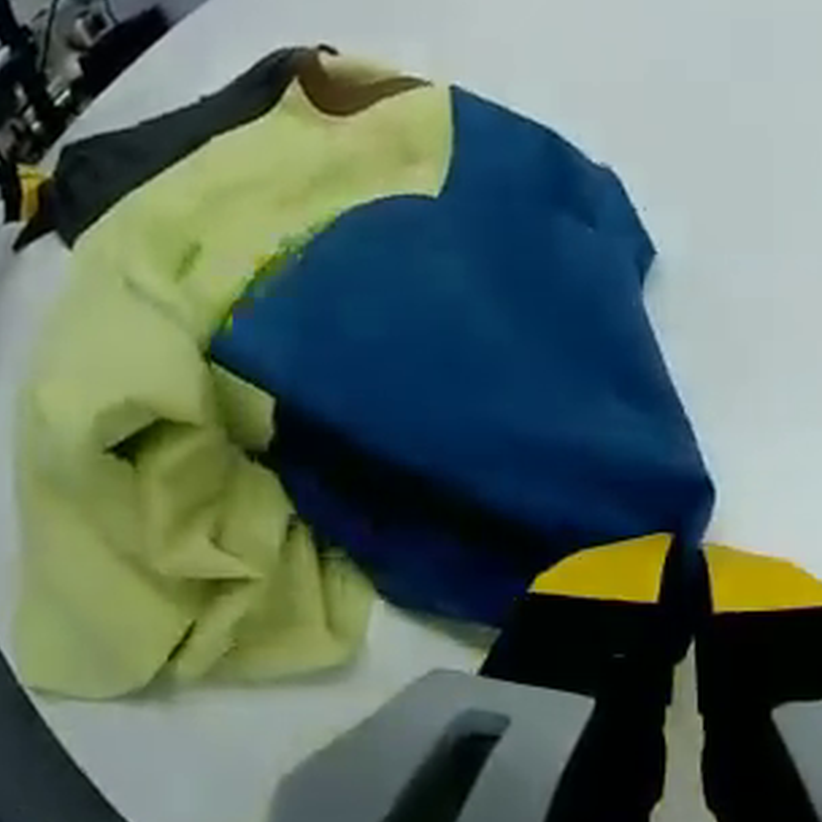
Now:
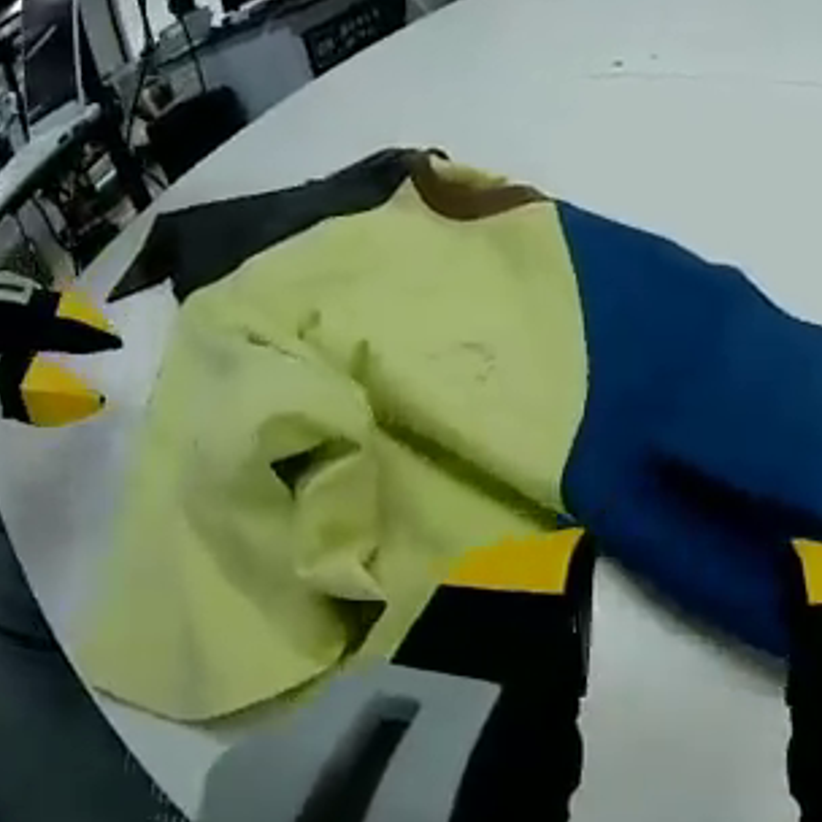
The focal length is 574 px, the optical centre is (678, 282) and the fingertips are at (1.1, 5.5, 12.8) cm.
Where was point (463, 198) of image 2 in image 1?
[349, 93]
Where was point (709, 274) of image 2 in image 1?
[588, 174]
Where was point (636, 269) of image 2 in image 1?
[521, 161]
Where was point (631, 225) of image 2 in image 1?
[525, 116]
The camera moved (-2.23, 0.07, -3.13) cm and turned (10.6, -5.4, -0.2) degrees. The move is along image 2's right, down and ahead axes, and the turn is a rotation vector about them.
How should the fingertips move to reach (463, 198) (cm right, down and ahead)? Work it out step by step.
In image 1: (349, 93)
Lens distortion: too large to triangulate
Depth ≈ 29.9 cm
Right of the camera ≈ -11.9 cm
Down from the camera ≈ -4.7 cm
Offset = (right, down, depth) − fingertips = (-11.9, -4.7, 29.9) − (1.1, 5.5, 12.8) = (-13.0, -10.2, 17.1) cm
Is that point where the fingertips would close? no
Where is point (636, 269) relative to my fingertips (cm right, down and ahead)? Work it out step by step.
In image 1: (521, 161)
Lens distortion: too large to triangulate
Depth ≈ 25.2 cm
Right of the camera = (x − centre x) × depth ÷ focal length = (636 − 678) × 25.2 ÷ 574 = -1.8 cm
Down from the camera = (y − centre y) × depth ÷ focal length = (269 − 282) × 25.2 ÷ 574 = -0.6 cm
Offset = (right, down, depth) − fingertips = (-1.8, -0.6, 25.2) − (1.1, 5.5, 12.8) = (-2.9, -6.1, 12.4) cm
Is that point where the fingertips would close? no
